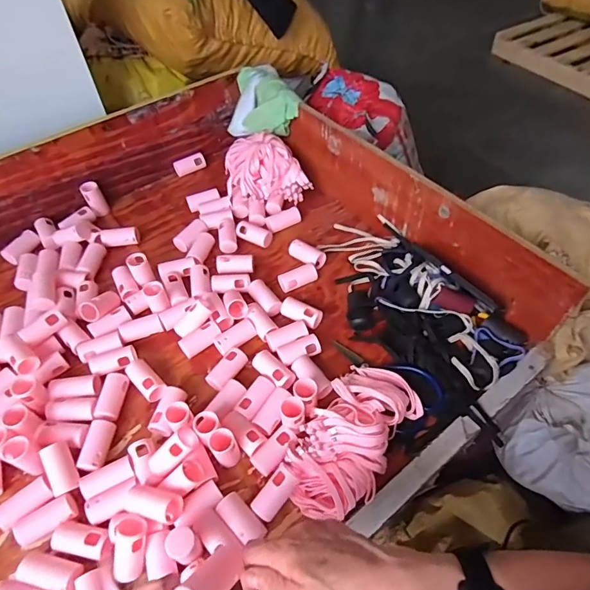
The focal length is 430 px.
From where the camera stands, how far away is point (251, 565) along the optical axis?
36.6 cm

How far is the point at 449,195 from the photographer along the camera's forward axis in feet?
2.10

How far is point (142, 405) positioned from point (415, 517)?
2.597ft

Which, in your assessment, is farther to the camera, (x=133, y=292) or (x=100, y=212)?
(x=100, y=212)

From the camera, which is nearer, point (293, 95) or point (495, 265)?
point (495, 265)

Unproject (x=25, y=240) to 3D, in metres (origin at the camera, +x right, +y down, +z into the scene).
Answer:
(-0.495, -0.099, 0.815)

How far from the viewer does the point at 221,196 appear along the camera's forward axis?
0.88 metres

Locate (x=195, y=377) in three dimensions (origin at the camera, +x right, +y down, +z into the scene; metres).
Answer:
(-0.148, 0.126, 0.645)

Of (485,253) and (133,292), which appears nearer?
(485,253)

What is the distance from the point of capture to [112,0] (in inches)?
41.68

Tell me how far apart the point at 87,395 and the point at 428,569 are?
19.90 inches

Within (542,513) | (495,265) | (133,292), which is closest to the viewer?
(495,265)

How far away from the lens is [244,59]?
1.07m

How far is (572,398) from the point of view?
850 mm

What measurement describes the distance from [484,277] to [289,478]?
42.1cm

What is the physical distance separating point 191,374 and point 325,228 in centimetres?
38.0

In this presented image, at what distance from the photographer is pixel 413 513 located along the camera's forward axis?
3.474 feet

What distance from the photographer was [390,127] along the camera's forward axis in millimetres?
949

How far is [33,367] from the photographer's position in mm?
630

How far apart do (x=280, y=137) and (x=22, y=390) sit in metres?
0.64

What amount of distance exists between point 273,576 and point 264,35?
1122 millimetres

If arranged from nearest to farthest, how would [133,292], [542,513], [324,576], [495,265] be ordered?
[324,576]
[495,265]
[133,292]
[542,513]

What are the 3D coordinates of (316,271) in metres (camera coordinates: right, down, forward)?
(0.037, -0.038, 0.739)
